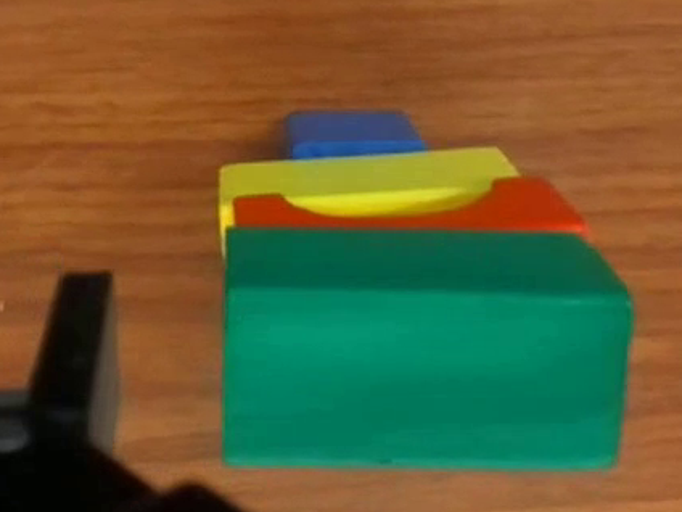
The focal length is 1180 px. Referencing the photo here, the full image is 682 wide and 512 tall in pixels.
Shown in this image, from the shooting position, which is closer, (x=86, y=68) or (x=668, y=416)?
(x=86, y=68)

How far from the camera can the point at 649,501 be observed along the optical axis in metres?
0.322

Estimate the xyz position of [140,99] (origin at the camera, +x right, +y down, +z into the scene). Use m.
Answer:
(-0.048, -0.038, 0.278)

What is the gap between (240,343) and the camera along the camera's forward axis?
18.4 centimetres

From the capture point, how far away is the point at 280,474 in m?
0.310

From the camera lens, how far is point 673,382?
0.311m

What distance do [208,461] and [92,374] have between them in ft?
0.617

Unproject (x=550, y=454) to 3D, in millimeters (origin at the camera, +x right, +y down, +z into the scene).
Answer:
(32, 31, 190)

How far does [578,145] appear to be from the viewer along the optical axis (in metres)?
0.290

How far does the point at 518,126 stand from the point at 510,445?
116mm

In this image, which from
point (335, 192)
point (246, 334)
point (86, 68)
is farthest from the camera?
point (86, 68)

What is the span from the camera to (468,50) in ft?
0.920

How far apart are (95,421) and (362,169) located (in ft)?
0.425

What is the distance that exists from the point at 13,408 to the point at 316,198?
12.3cm

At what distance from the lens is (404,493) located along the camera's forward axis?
316 millimetres

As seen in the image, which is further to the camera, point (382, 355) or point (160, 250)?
point (160, 250)

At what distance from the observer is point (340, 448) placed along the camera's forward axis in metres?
0.189

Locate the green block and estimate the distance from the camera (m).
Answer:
(428, 372), 0.187 m
